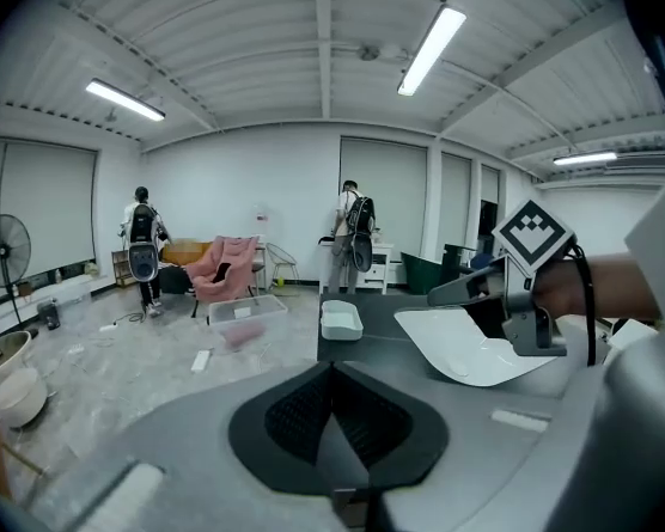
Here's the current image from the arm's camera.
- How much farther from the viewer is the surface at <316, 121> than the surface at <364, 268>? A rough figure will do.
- 53cm
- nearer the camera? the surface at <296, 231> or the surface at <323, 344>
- the surface at <323, 344>
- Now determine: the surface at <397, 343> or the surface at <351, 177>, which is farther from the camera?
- the surface at <351, 177>
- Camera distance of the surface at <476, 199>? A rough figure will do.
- 289cm
